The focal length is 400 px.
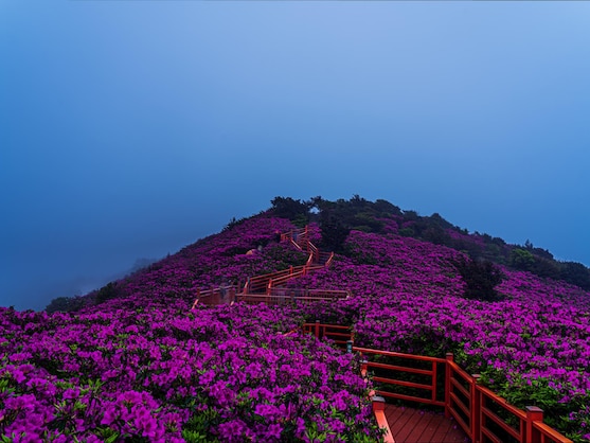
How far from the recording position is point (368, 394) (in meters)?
4.21

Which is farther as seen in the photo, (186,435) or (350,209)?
(350,209)

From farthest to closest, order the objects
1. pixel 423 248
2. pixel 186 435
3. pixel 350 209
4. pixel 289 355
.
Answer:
pixel 350 209
pixel 423 248
pixel 289 355
pixel 186 435

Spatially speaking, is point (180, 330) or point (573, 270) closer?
point (180, 330)

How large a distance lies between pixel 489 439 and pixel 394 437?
1.35 m

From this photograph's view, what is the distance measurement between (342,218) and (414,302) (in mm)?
25653

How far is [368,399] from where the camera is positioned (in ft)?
13.3

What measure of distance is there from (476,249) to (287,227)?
51.3ft

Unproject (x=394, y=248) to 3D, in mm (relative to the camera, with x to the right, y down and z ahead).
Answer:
(6564, 1800, 26349)

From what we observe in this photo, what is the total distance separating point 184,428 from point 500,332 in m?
6.20

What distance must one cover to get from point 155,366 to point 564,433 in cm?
401

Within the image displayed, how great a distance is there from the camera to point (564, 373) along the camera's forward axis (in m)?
4.79

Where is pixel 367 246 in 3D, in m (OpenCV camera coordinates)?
(4.72, 1.65, 26.21)

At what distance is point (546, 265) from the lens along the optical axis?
28.2m

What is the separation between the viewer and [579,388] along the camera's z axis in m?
4.33

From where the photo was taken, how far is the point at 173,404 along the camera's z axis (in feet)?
11.3

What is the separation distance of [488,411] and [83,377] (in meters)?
4.75

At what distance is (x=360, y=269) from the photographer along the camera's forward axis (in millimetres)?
20759

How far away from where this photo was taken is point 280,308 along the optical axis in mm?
10538

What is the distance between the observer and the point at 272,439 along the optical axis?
2.87 m

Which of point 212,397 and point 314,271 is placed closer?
point 212,397

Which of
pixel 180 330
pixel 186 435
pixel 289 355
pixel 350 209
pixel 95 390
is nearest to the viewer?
pixel 186 435

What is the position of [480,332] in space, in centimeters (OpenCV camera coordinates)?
(328, 196, 706)
